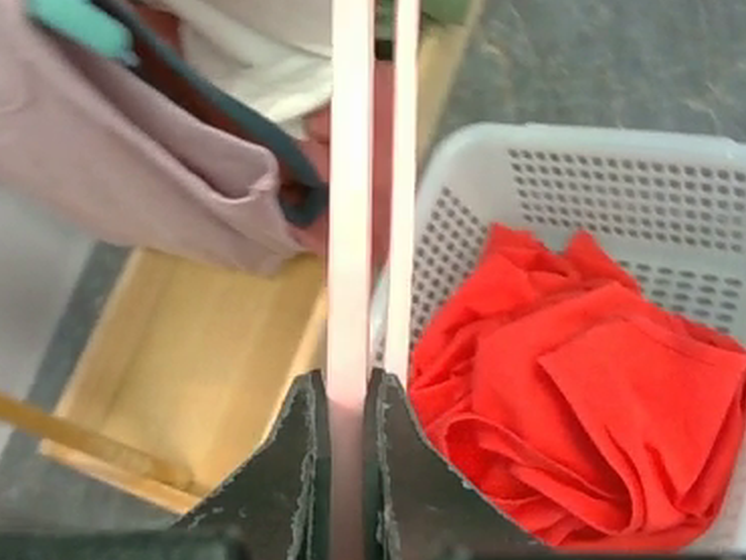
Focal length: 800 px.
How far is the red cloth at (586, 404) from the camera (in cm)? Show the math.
True span ≈ 21.2 cm
Opposite edges: (447, 302), (721, 503)
Apparent span = sqrt((721 - 447)^2 + (503 - 302)^2) = 340 px
Depth = focal length * true span / apparent span = 800 * 21.2 / 340 = 49.9 cm
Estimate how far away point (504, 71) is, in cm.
73.9
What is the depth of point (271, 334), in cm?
71.2
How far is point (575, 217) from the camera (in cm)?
60.6
